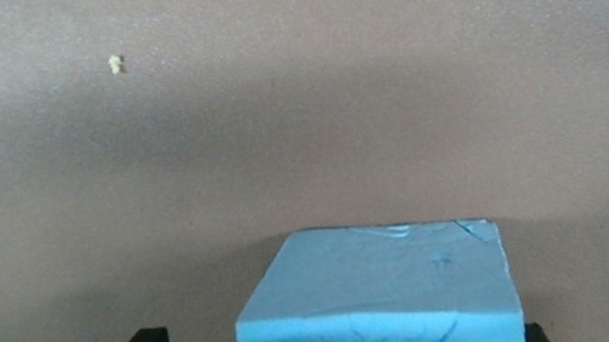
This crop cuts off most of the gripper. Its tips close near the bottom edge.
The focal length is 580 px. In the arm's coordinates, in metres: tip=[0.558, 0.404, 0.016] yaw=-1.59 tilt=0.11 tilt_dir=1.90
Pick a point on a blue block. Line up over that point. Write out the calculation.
Blue block: at (381, 336)
Where the gripper would land: (341, 336)
Offset right in the picture: about 0.016 m
Offset up in the picture: about 0.024 m
Picture right, in the arm's axes = (cos(yaw), sin(yaw)) = (cos(-1.59), sin(-1.59)) = (-0.019, -1.000)
Picture up, in the arm's axes = (-sin(yaw), cos(yaw)) = (1.000, -0.019)
Move = offset right * picture right + offset up * picture up = 0.016 * (-0.019, -1.000) + 0.024 * (1.000, -0.019) = (0.024, -0.016) m
Target = tip + move = (0.558, 0.404) + (0.024, -0.016) = (0.582, 0.388) m
Length of the move = sqrt(0.024^2 + (-0.016)^2) = 0.029 m
Lined up before the move (within 0.02 m)? 0.029 >= 0.02, so no
